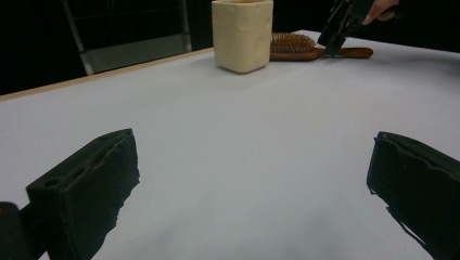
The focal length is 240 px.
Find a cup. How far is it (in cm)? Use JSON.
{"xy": [242, 16], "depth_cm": 35.6}
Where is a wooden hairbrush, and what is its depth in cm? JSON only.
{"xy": [293, 47], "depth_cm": 45.4}
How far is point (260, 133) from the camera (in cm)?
25.9
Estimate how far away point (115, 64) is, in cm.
163.9
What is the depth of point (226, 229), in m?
0.163
